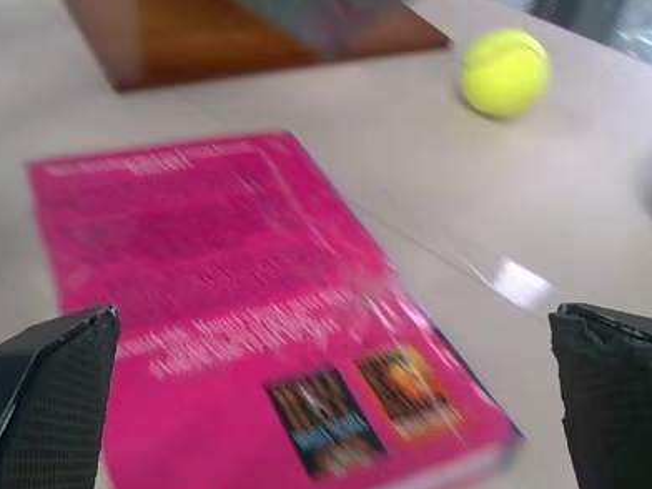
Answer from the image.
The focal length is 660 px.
Estimate the distance between the camera and the tennis ball. Tell me briefly.
Somewhere near 44.4 cm.

Set the gripper width for the tennis ball: how wide is it? Tell me briefly.
Around 6.1 cm across.

